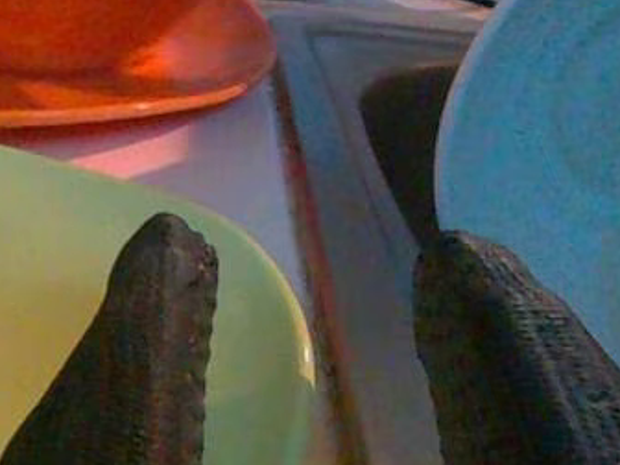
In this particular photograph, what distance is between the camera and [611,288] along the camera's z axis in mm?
259

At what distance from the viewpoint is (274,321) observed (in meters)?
0.131

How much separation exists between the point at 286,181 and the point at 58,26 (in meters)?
0.098

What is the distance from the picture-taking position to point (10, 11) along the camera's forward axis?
0.780 ft

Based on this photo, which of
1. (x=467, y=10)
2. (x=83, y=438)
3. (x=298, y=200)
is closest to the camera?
(x=83, y=438)

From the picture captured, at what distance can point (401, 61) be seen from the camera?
1.260 ft

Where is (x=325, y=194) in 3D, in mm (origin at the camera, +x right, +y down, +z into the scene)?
(4, -11, 230)

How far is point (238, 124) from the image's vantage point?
27.4 centimetres

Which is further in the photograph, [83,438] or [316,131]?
[316,131]

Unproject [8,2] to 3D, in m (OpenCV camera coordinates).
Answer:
(-0.098, -0.075, 0.233)

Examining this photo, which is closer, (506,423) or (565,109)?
(506,423)

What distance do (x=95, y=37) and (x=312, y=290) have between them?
14.1 cm

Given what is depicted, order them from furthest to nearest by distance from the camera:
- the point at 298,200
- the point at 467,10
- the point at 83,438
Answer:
the point at 467,10 > the point at 298,200 > the point at 83,438

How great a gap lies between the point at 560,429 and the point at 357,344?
10.3 cm

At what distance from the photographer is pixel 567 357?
0.071 meters

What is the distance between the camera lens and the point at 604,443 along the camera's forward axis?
0.062 meters

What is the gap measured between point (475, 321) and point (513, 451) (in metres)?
0.016

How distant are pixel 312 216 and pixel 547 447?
6.16 inches

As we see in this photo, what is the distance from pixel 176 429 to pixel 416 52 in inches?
14.08

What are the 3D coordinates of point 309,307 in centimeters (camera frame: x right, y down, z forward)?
(-0.1, 1.8, 17.8)

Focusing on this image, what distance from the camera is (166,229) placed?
0.091m

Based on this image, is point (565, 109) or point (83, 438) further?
point (565, 109)

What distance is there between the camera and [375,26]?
419mm
